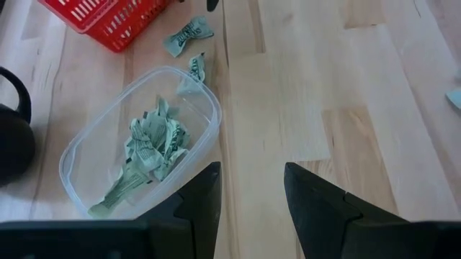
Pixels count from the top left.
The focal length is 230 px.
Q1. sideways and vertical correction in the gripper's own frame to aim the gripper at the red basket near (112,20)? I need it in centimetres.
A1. 14.5 cm left, then 8.4 cm up.

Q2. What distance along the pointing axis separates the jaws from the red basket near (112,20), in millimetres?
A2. Roughly 189 mm.

